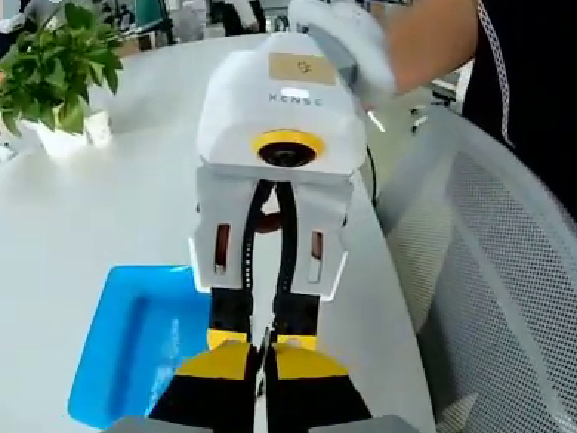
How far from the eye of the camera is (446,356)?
0.269 m

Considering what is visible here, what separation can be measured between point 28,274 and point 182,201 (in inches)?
10.46

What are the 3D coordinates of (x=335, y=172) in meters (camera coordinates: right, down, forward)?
(0.021, -0.020, 0.140)

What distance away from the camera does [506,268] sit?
239 millimetres

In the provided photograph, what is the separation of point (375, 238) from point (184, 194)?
0.281 m

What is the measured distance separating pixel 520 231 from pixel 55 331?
50.1 centimetres

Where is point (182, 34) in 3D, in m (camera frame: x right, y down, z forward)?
(-1.390, -2.478, 3.540)

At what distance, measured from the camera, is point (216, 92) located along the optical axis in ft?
0.361

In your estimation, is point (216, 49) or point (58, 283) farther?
point (216, 49)

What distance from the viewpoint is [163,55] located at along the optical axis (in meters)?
1.275

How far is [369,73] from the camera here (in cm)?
11.8

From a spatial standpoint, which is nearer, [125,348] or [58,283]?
[125,348]

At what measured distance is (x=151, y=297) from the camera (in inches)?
12.14

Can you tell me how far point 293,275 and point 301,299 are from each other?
13 millimetres

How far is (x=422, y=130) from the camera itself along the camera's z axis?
0.354 metres

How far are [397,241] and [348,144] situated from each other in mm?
321

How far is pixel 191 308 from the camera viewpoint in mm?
305

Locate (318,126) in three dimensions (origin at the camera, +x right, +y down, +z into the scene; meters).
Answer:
(0.011, -0.032, 0.107)

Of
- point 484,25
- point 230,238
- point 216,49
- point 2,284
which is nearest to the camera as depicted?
point 230,238

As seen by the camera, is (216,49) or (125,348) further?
(216,49)

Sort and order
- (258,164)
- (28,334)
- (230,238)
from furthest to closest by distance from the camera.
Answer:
(28,334) → (230,238) → (258,164)

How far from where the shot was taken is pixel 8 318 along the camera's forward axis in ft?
0.883

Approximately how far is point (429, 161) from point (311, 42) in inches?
11.68
